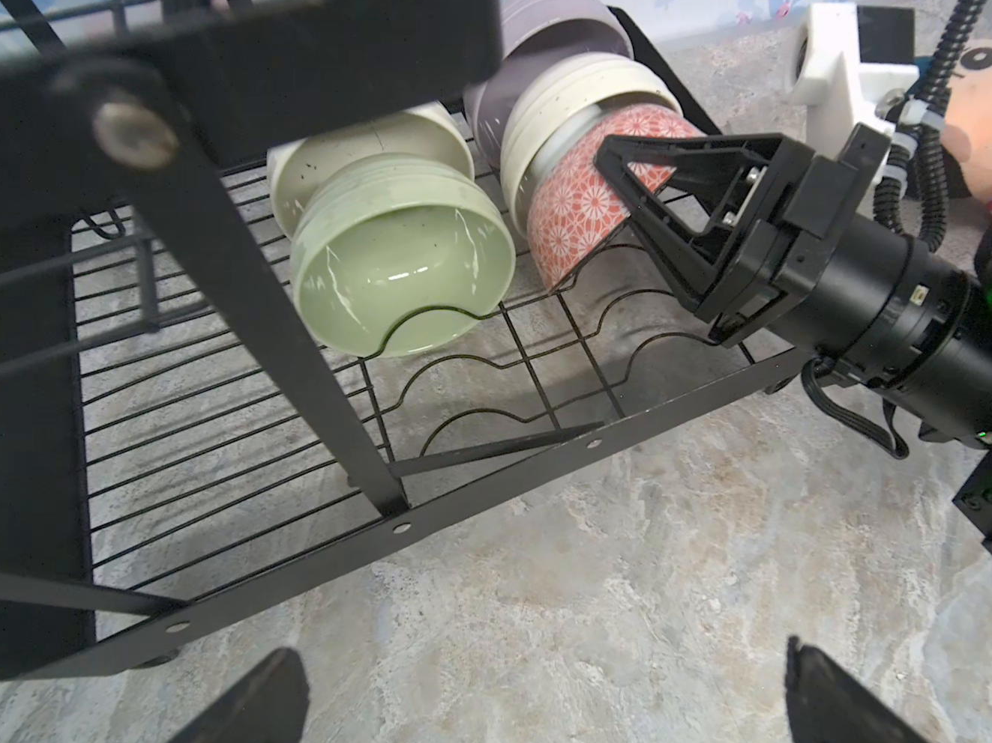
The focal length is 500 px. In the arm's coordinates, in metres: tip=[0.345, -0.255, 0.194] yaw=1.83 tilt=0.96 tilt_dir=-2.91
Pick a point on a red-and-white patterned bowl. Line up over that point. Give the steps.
Red-and-white patterned bowl: at (581, 213)
Where the gripper would land: (537, 667)
Gap right in the image ≈ 0.018 m
Gap up in the image ≈ 0.182 m
Image right, in the arm's axes = (cos(yaw), sin(yaw)) = (cos(1.83), sin(1.83)) = (-0.256, 0.967)
Image up, in the arm's axes = (-sin(yaw), cos(yaw)) = (-0.967, -0.256)
Move = gap right * image right + gap up * image up = 0.018 * (-0.256, 0.967) + 0.182 * (-0.967, -0.256) = (-0.181, -0.029) m
Target = tip + move = (0.345, -0.255) + (-0.181, -0.029) = (0.164, -0.284) m
Distance to move = sqrt((-0.181)^2 + (-0.029)^2) = 0.183 m
Lined up before the move (within 0.02 m)? 0.183 >= 0.02, so no
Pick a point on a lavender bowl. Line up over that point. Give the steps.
Lavender bowl: at (556, 10)
Where the gripper would land: (537, 667)
Gap right in the image ≈ 0.007 m
Gap up in the image ≈ 0.306 m
Image right, in the arm's axes = (cos(yaw), sin(yaw)) = (cos(1.83), sin(1.83)) = (-0.256, 0.967)
Image up, in the arm's axes = (-sin(yaw), cos(yaw)) = (-0.967, -0.256)
Move = gap right * image right + gap up * image up = 0.007 * (-0.256, 0.967) + 0.306 * (-0.967, -0.256) = (-0.298, -0.072) m
Target = tip + move = (0.345, -0.255) + (-0.298, -0.072) = (0.047, -0.327) m
Distance to move = sqrt((-0.298)^2 + (-0.072)^2) = 0.307 m
Lined up before the move (within 0.02 m)? 0.307 >= 0.02, so no
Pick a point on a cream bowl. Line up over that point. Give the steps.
Cream bowl: at (581, 104)
Where the gripper would land: (537, 667)
Gap right in the image ≈ 0.018 m
Gap up in the image ≈ 0.236 m
Image right, in the arm's axes = (cos(yaw), sin(yaw)) = (cos(1.83), sin(1.83)) = (-0.256, 0.967)
Image up, in the arm's axes = (-sin(yaw), cos(yaw)) = (-0.967, -0.256)
Move = gap right * image right + gap up * image up = 0.018 * (-0.256, 0.967) + 0.236 * (-0.967, -0.256) = (-0.233, -0.043) m
Target = tip + move = (0.345, -0.255) + (-0.233, -0.043) = (0.112, -0.298) m
Distance to move = sqrt((-0.233)^2 + (-0.043)^2) = 0.237 m
Lined up before the move (within 0.02 m)? 0.237 >= 0.02, so no
